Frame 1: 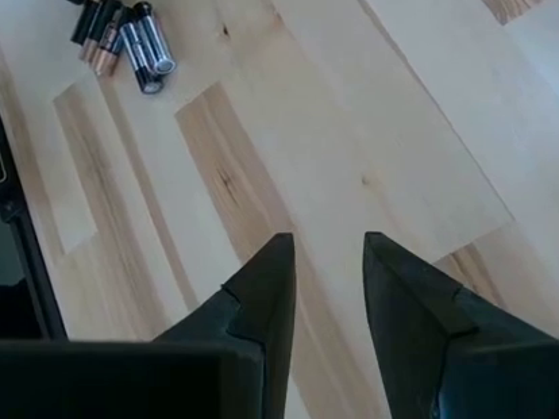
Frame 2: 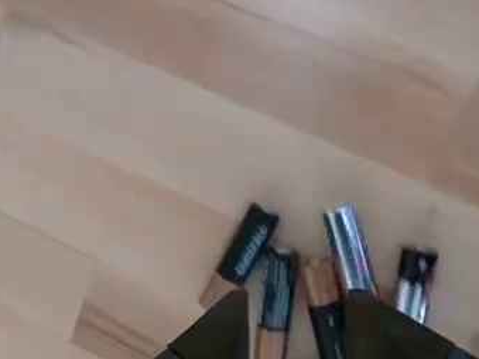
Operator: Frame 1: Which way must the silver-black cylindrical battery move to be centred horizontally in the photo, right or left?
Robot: right
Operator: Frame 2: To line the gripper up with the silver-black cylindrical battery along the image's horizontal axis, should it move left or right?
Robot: right
